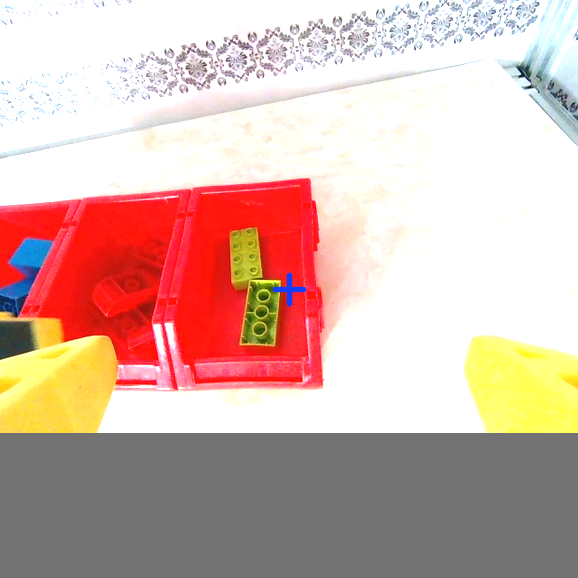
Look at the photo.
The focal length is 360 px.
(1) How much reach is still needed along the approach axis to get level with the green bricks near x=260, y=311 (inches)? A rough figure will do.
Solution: 8
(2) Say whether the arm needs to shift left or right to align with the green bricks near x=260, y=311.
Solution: left
